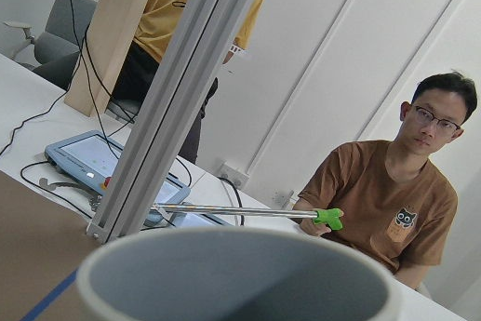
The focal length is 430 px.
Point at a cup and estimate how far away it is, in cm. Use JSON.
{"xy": [215, 315], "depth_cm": 15.5}
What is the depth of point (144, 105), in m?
0.522
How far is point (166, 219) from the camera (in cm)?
88.6
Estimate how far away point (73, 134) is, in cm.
111.1
